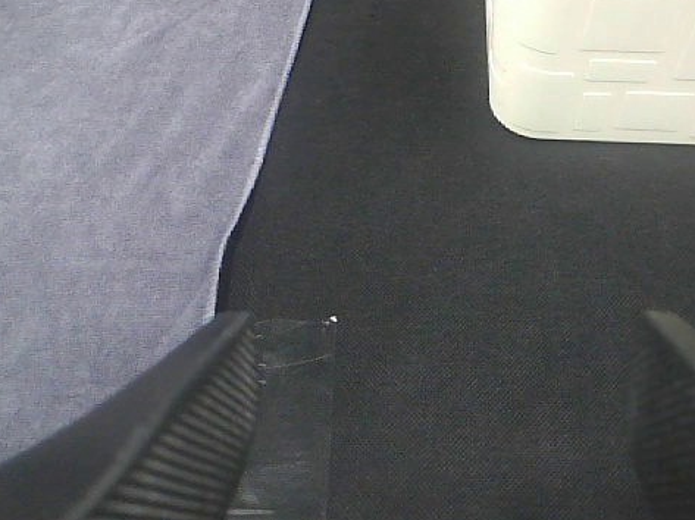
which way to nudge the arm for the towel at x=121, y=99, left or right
Left

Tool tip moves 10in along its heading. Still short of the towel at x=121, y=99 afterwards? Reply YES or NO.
YES

